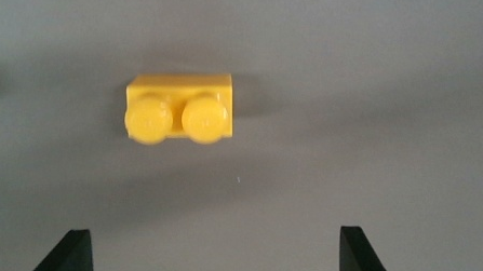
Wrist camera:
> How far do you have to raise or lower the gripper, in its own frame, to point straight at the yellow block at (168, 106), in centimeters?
4 cm up
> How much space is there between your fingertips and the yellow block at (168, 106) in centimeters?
10 cm
